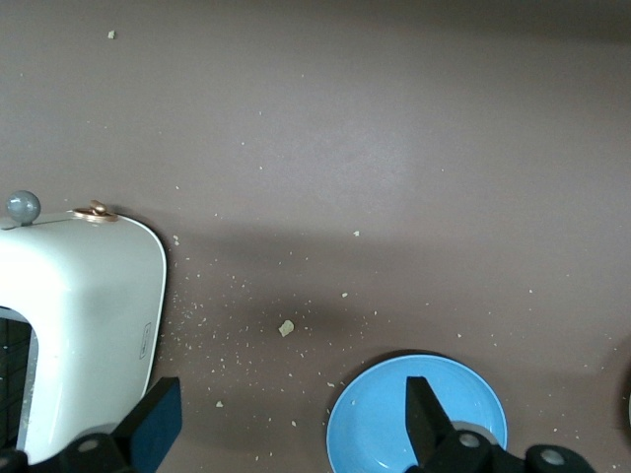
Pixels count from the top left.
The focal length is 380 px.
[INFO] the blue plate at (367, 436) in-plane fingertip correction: Right: 6.6 cm / down: 18.6 cm.
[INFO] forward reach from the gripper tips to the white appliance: 11.9 cm.
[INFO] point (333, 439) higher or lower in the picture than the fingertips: Lower.
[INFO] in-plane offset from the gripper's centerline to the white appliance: Left: 16.4 cm / up: 3.0 cm.
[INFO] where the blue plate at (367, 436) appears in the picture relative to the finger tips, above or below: Below.
